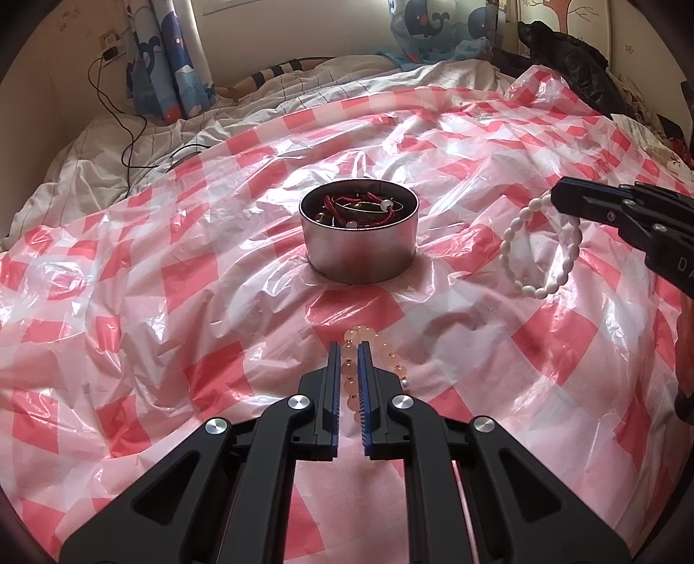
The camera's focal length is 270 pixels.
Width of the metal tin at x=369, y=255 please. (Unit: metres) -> About 0.086 metres
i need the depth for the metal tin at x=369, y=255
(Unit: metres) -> About 0.191 metres
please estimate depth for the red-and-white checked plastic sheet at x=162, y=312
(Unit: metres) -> About 0.184 metres
